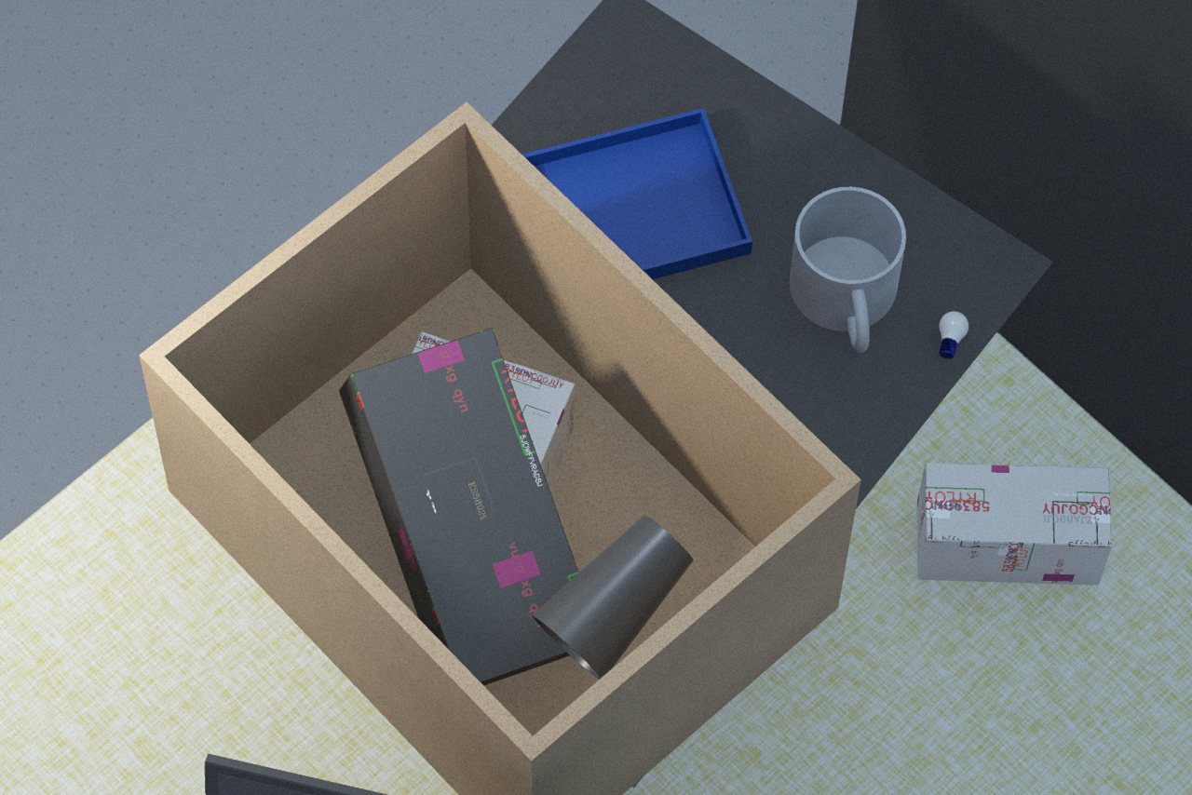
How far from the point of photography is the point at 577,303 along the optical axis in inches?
105.70

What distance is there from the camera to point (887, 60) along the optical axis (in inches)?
130.05

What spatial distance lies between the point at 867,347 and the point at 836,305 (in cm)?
4.1

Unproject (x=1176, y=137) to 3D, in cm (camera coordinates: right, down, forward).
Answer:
(46.9, -21.0, 299.7)

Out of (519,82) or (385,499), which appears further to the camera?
(519,82)

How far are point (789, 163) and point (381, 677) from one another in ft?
1.82

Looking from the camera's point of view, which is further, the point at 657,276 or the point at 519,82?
the point at 519,82

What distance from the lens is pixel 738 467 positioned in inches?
103.97

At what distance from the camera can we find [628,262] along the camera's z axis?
2.58 meters

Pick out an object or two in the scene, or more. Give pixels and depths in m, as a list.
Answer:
- mug (847, 261): 2.826 m

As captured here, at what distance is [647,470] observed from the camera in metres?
2.75

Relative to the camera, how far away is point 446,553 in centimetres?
260.1

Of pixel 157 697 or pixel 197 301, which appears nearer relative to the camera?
pixel 157 697

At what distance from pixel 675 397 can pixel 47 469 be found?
985mm

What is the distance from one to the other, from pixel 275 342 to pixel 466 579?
225 millimetres

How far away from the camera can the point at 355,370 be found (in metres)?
2.78

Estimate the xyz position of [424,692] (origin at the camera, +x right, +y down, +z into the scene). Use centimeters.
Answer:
(-11.7, 20.0, 252.1)

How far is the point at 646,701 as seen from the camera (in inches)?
98.88
